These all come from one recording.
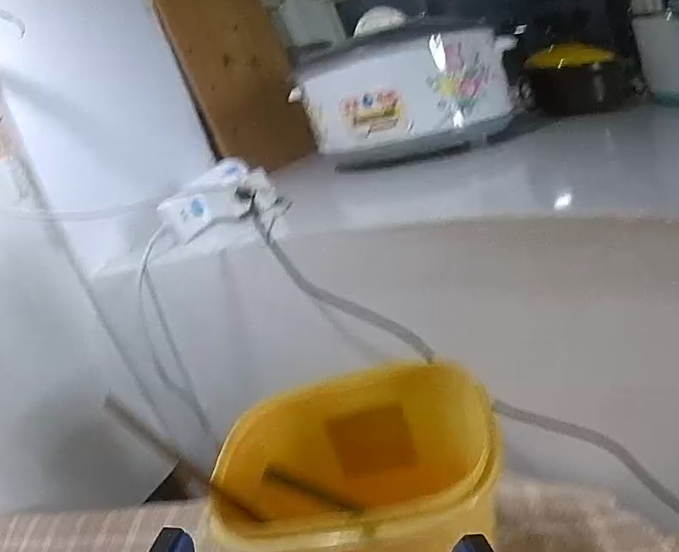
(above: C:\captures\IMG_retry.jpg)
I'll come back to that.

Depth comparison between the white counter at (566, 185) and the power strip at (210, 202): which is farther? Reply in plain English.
Comparing the power strip at (210, 202) and the white counter at (566, 185), the more distant object is the power strip.

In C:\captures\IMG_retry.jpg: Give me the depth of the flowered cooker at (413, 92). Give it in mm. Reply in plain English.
The camera sees the flowered cooker at (413, 92) at a depth of 545 millimeters.

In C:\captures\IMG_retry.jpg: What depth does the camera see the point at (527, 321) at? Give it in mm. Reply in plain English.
The z-distance from the camera to the point at (527, 321) is 362 millimeters.

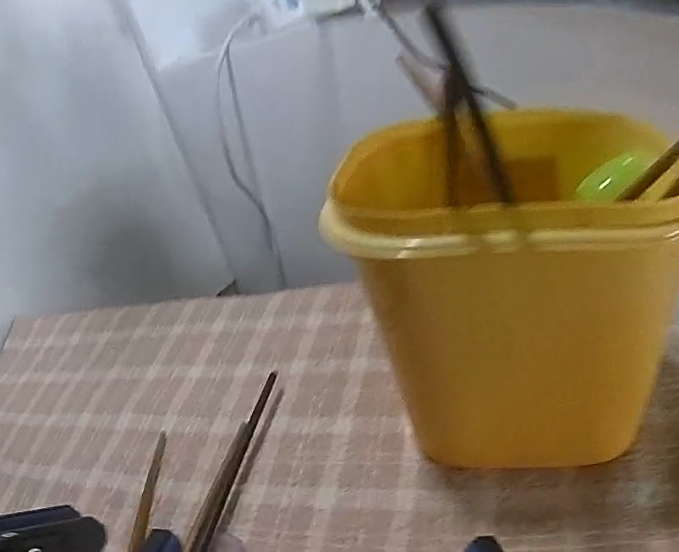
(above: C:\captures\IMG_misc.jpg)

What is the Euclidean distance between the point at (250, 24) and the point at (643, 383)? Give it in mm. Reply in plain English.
As the crow flies, the point at (250, 24) to the point at (643, 383) is 500 millimeters.

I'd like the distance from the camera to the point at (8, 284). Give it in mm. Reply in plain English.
The estimated depth of the point at (8, 284) from the camera is 481 millimeters.

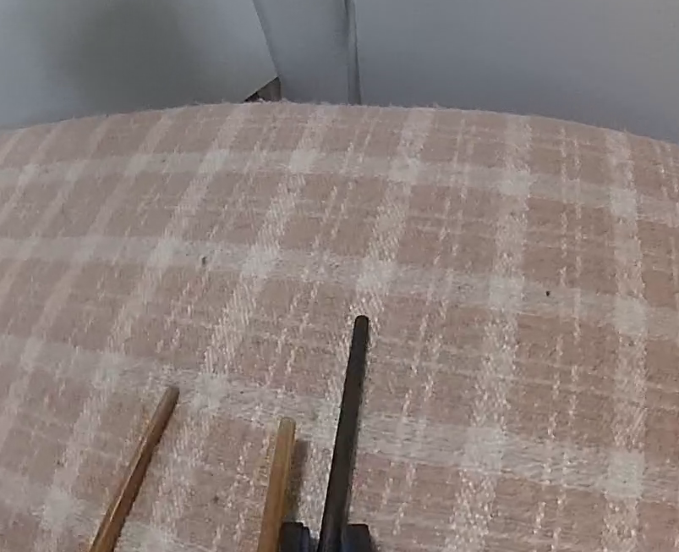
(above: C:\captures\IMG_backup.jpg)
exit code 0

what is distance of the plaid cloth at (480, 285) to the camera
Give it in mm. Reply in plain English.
Along the camera's viewing axis, the plaid cloth at (480, 285) is 151 millimeters out.

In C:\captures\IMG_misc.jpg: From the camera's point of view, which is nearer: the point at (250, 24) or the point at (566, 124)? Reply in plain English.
The point at (250, 24) and the point at (566, 124) differ in depth, and the closer of them is the point at (566, 124).

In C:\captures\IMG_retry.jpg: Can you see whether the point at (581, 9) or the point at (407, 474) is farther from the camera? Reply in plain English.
Between the point at (581, 9) and the point at (407, 474), the one lying at greater depth is the point at (581, 9).

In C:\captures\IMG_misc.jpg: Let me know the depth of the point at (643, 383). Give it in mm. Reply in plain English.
The point at (643, 383) sits 189 millimeters from the camera.

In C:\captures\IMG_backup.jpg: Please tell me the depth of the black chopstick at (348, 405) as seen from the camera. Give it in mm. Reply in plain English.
The z-distance from the camera to the black chopstick at (348, 405) is 135 millimeters.

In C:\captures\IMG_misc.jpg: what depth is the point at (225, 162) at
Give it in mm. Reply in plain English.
The camera is separated from the point at (225, 162) by 601 millimeters.

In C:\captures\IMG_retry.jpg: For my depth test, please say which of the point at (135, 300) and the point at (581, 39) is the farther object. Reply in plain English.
Ranking the point at (135, 300) and the point at (581, 39) by depth, the farther comes out as the point at (581, 39).

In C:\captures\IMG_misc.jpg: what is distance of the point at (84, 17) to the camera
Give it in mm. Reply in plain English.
From the lens, the point at (84, 17) is about 491 millimeters away.

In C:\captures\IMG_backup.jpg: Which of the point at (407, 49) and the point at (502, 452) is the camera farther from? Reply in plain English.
Of the point at (407, 49) and the point at (502, 452), the one with the larger depth is the point at (407, 49).

